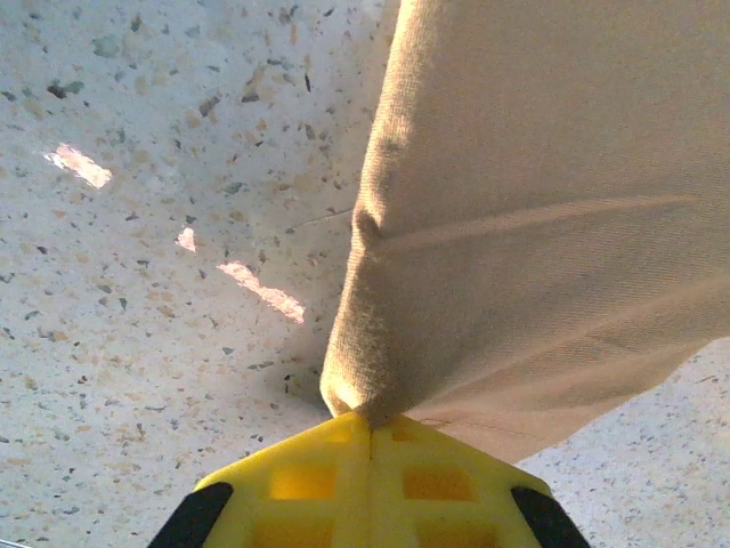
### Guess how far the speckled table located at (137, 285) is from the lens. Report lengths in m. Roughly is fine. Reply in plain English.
Its depth is about 0.11m.

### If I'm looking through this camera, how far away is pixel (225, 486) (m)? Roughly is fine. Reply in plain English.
Around 0.06m.

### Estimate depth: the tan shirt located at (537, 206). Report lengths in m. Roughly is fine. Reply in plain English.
The tan shirt located at (537, 206) sits about 0.11m away.

